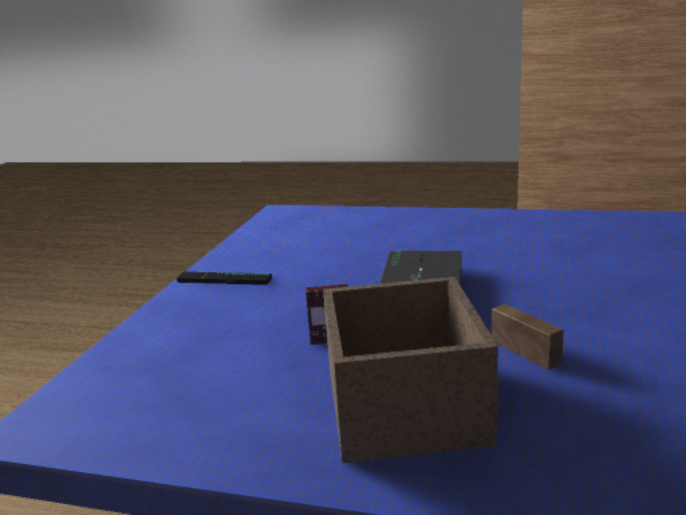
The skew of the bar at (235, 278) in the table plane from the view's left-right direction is 12°.
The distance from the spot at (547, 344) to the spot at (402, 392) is 15.4 cm.
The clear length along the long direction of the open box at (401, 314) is 10.1 cm.
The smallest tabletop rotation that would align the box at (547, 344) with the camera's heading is 31°.
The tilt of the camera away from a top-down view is 69°.
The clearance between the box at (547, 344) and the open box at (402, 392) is 4.5 cm.
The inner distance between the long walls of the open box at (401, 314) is 9.0 cm.
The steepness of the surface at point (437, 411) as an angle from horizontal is 90°.
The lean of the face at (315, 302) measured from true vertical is 0°.
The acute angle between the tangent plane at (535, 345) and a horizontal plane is 90°.
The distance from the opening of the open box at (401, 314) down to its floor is 6.8 cm.
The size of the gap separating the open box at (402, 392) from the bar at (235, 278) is 20.2 cm.
